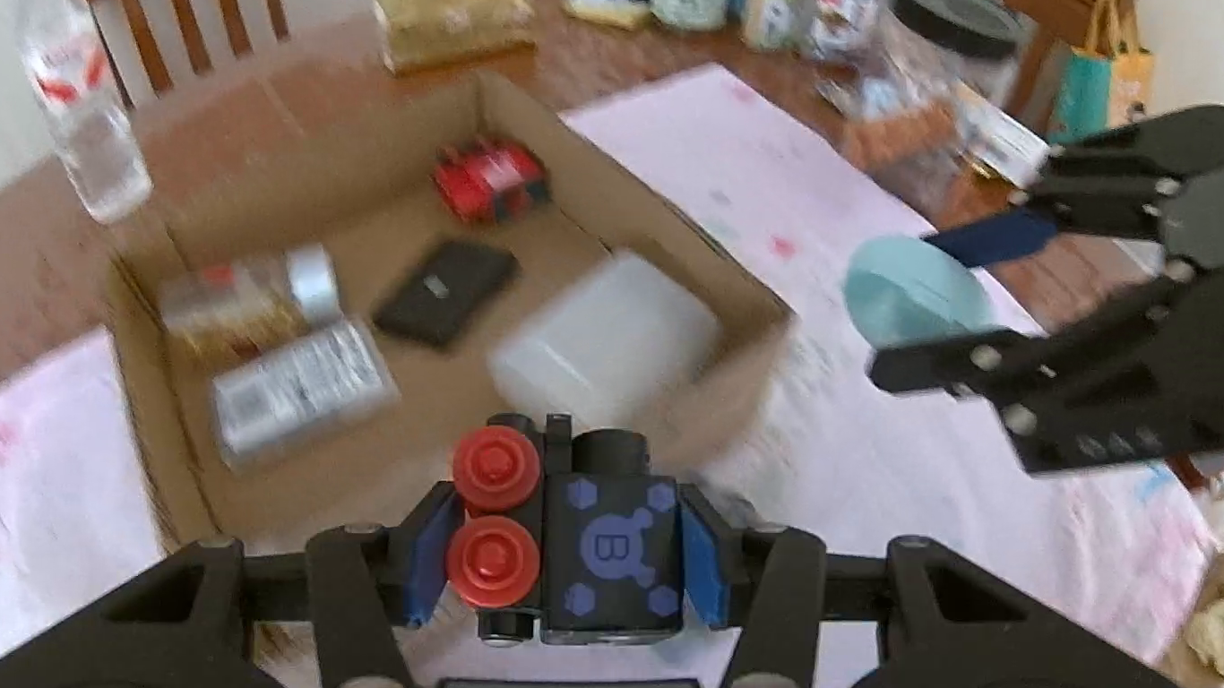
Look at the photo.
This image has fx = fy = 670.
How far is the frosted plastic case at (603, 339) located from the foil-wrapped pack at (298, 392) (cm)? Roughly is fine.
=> 14 cm
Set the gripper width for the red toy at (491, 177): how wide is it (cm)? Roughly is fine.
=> 6 cm
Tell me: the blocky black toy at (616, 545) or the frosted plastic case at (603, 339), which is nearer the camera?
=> the blocky black toy
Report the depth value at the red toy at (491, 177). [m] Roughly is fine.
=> 0.36 m
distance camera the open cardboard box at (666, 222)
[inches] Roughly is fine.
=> 12 in
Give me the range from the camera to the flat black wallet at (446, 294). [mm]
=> 333 mm
